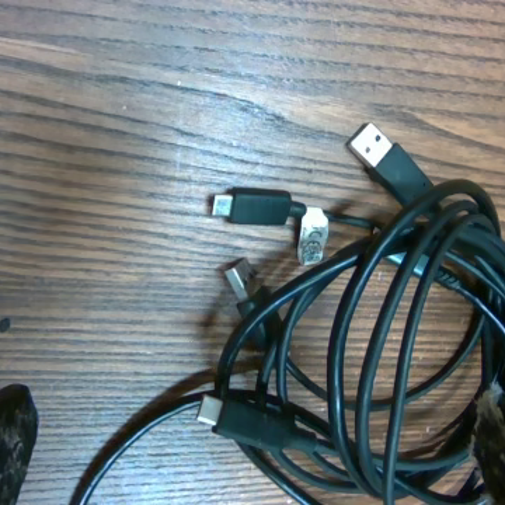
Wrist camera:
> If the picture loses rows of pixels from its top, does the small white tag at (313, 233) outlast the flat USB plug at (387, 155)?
yes
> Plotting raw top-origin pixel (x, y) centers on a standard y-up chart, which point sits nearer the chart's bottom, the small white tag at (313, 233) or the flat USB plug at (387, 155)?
the flat USB plug
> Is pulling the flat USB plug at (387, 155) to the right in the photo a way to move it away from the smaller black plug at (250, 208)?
yes
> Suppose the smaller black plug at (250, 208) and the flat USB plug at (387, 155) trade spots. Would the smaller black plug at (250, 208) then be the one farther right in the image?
yes
